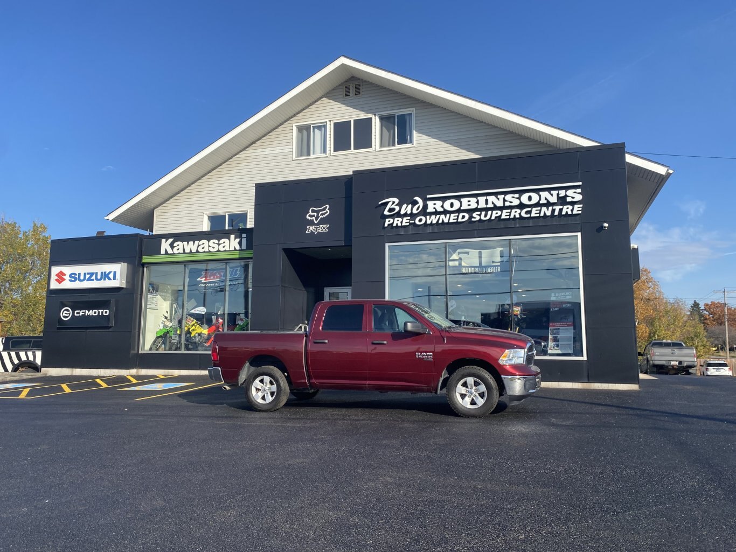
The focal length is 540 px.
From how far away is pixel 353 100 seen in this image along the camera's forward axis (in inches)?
741

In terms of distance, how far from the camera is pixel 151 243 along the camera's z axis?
18406mm

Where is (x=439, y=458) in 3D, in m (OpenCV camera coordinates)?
(0.77, 1.97, 5.80)

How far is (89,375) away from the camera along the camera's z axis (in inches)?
703

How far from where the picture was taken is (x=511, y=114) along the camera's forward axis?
15.6 m

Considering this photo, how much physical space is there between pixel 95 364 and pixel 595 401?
622 inches

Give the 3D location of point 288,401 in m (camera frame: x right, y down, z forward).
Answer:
(-1.53, 2.42, 10.32)

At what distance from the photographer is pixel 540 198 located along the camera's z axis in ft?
43.9

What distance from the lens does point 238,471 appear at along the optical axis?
17.8ft

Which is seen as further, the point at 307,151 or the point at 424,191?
the point at 307,151

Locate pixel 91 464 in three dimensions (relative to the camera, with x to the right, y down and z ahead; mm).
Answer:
(-3041, 2073, 5883)

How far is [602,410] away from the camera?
8953 mm

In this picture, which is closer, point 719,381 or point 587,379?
point 587,379

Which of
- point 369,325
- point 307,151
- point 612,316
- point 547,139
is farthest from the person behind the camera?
point 307,151

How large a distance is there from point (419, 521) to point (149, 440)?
4.49 metres

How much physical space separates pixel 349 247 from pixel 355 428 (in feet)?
29.8

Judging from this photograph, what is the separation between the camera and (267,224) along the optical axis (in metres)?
16.3

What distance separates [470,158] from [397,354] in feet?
31.3

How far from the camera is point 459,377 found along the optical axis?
8.22 metres

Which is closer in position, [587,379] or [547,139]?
[587,379]

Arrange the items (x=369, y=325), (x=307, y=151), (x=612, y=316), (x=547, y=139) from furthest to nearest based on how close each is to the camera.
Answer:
(x=307, y=151), (x=547, y=139), (x=612, y=316), (x=369, y=325)

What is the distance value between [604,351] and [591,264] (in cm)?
207

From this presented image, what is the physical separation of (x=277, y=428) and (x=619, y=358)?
27.7 feet
